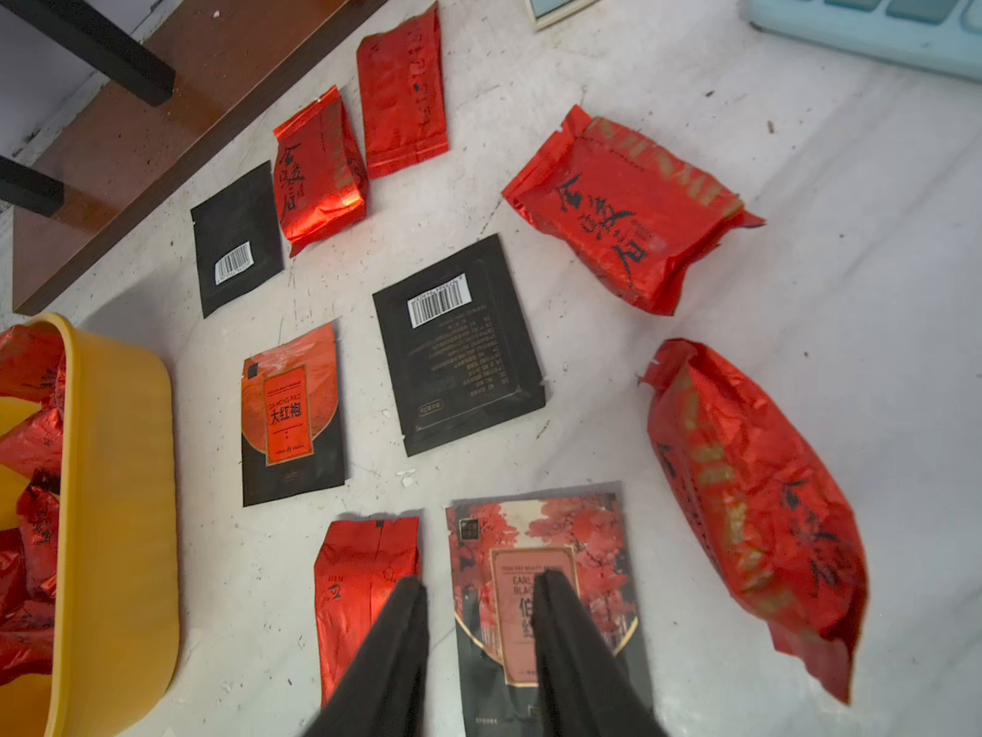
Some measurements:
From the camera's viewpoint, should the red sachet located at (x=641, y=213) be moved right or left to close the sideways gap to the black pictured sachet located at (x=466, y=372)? left
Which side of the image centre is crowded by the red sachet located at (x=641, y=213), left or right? right
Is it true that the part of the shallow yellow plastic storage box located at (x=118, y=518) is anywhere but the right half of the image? yes
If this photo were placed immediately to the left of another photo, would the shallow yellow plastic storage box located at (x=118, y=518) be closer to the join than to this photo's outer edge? no
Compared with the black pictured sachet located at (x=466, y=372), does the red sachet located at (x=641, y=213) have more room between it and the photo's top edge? no
